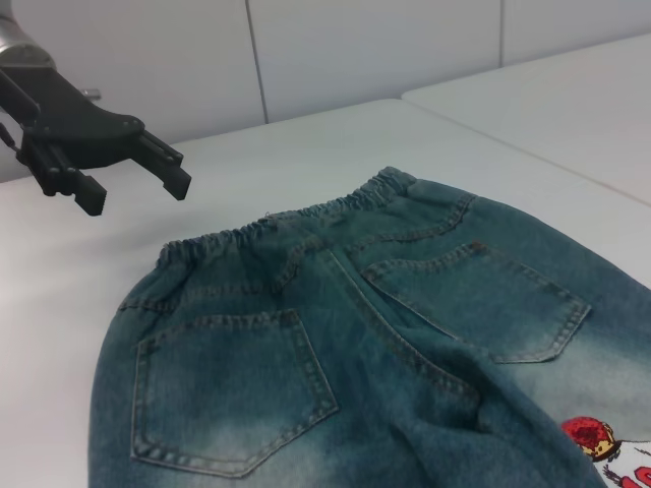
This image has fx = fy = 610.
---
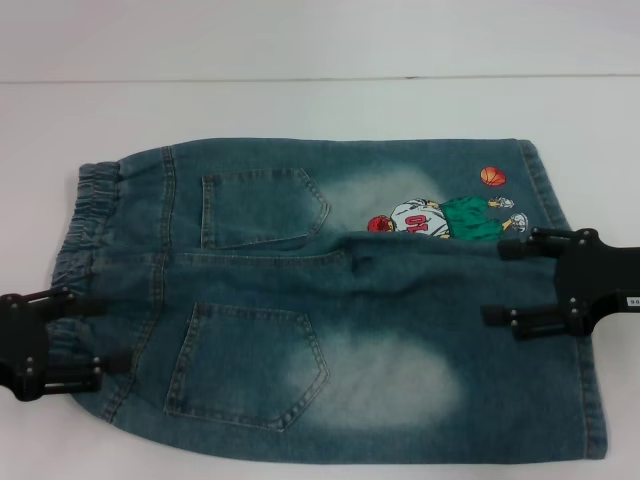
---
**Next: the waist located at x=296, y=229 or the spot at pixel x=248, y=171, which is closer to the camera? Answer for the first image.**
The waist located at x=296, y=229

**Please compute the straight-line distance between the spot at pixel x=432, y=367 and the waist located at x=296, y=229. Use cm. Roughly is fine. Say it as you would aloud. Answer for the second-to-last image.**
Twenty-one centimetres

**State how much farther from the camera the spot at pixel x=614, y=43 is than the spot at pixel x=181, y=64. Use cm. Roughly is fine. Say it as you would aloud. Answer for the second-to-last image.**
Twenty-six centimetres

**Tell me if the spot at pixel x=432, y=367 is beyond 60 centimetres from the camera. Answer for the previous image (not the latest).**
No

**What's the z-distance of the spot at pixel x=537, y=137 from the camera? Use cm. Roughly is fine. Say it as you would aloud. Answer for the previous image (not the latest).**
Seventy-three centimetres

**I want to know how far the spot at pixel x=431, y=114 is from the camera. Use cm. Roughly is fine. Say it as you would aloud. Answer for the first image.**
Eighty-five centimetres

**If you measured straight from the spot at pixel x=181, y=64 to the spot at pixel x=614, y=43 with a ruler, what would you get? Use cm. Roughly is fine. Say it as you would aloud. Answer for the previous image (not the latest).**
Seventy-four centimetres

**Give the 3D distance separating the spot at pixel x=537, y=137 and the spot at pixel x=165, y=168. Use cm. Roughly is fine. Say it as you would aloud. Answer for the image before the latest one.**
Forty-four centimetres

